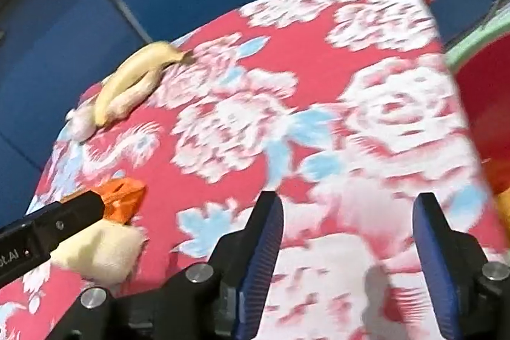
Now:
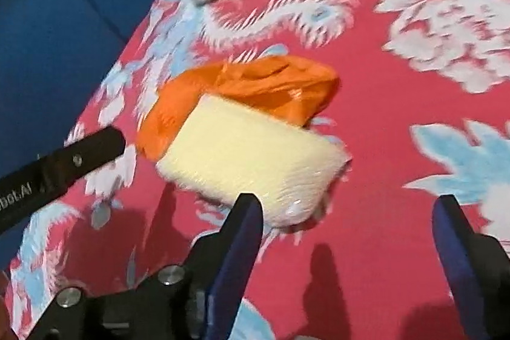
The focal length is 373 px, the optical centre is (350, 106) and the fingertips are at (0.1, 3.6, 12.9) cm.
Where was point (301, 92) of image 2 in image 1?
[119, 202]
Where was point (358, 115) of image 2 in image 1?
[153, 210]
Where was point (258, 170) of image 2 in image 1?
[100, 256]
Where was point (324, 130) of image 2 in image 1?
[137, 224]
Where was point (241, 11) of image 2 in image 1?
[103, 146]
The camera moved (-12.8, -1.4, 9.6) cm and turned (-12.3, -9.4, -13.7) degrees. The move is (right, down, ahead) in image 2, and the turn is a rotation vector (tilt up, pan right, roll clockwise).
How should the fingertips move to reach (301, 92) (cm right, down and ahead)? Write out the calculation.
Match in image 1: (119, 202)
Lens distortion: too large to triangulate
Depth by eye ≈ 20.2 cm
Right of the camera = (x - centre x) * depth / focal length = (301 - 350) * 20.2 / 373 = -2.7 cm
Down from the camera = (y - centre y) * depth / focal length = (92 - 106) * 20.2 / 373 = -0.8 cm
Offset = (right, down, depth) - fingertips = (-2.7, -0.8, 20.2) - (0.1, 3.6, 12.9) = (-2.8, -4.4, 7.3) cm
Between the fingers? no
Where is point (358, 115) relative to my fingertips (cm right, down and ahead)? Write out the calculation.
Match in image 1: (153, 210)
Lens distortion: too large to triangulate
Depth by eye ≈ 20.3 cm
Right of the camera = (x - centre x) * depth / focal length = (358 - 350) * 20.3 / 373 = 0.4 cm
Down from the camera = (y - centre y) * depth / focal length = (115 - 106) * 20.3 / 373 = 0.5 cm
Offset = (right, down, depth) - fingertips = (0.4, 0.5, 20.3) - (0.1, 3.6, 12.9) = (0.3, -3.1, 7.4) cm
Between the fingers? no
